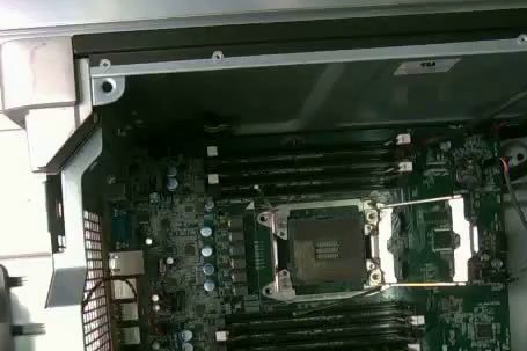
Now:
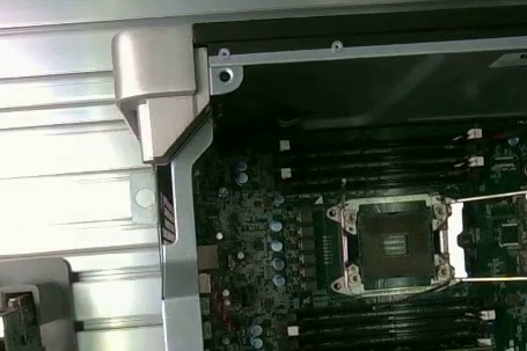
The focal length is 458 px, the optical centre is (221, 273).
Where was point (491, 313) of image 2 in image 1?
[420, 318]
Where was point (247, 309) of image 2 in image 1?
[179, 314]
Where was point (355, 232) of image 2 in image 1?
[286, 237]
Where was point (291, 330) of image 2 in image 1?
[219, 335]
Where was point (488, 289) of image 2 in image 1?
[421, 293]
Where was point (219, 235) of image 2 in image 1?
[148, 241]
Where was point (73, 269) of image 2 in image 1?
[10, 274]
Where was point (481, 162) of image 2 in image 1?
[409, 167]
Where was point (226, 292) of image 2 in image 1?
[155, 297]
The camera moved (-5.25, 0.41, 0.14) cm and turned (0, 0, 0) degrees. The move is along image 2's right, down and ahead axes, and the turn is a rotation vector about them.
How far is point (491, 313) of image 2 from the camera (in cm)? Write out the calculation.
Match in image 1: (420, 318)
Lens distortion: small
Without the rotation = (420, 318) rotated by (0, 0, 0) degrees = (420, 318)
Parallax in x = 420 - 491 = -71 px
Pixels from centre = 420 - 221 = 199 px
Depth = (focal length × move right - pixels from centre × move ahead) / parallax = (458 × (-5.25) - 199 × 0.14) / (-71) = (-2404.5 - 27.86) / (-71) = -2432.36 / (-71) = 34.3 cm
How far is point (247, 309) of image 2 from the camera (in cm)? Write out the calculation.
Match in image 1: (179, 314)
Lens distortion: small
Without the rotation = (179, 314) rotated by (0, 0, 0) degrees = (179, 314)
Parallax in x = 179 - 247 = -68 px
Pixels from centre = 179 - 221 = -42 px
Depth = (focal length × move right - pixels from centre × move ahead) / parallax = (458 × (-5.25) - (-42) × 0.14) / (-68) = (-2404.5 - (-5.88)) / (-68) = -2398.62 / (-68) = 35.3 cm
